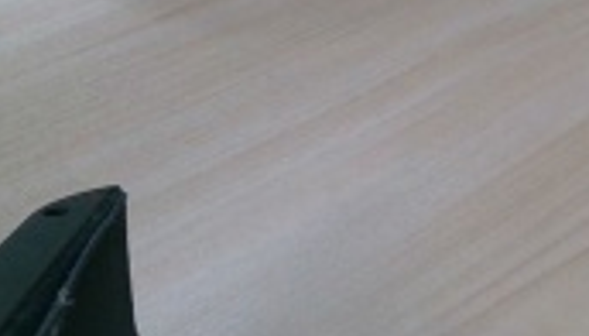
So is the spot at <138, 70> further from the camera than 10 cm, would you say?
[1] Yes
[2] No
[1]
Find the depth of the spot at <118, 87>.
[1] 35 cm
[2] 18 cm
[2]
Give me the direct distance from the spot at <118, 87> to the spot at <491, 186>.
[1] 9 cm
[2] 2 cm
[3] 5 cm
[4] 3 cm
[1]
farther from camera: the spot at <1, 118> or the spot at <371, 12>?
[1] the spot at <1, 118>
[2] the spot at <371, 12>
[2]
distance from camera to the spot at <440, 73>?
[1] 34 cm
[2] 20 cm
[2]
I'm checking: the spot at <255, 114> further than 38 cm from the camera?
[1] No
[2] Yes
[1]
